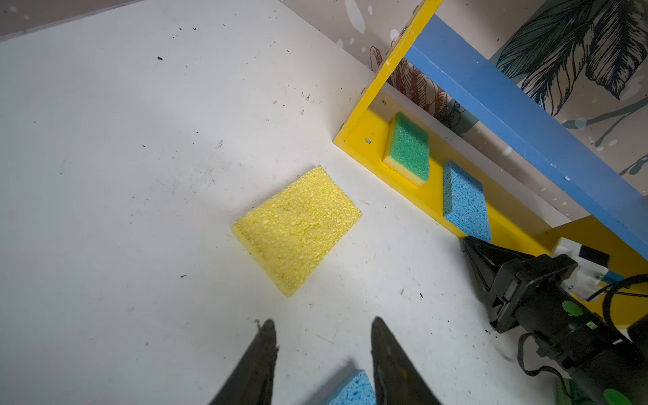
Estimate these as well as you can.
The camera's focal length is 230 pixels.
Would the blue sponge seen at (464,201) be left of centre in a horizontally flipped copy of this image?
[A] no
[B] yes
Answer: B
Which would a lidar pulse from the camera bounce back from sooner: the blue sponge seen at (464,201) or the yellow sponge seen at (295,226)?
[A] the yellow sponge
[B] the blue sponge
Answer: A
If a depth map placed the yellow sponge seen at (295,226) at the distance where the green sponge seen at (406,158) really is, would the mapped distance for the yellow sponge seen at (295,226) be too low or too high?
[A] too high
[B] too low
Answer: A
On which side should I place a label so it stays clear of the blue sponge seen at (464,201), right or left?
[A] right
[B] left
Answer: B
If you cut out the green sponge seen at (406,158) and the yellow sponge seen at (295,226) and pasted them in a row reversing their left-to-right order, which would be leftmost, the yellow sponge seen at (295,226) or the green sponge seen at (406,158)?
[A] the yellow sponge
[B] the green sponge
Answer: B
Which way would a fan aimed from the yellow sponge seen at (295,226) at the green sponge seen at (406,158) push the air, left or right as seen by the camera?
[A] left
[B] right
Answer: B
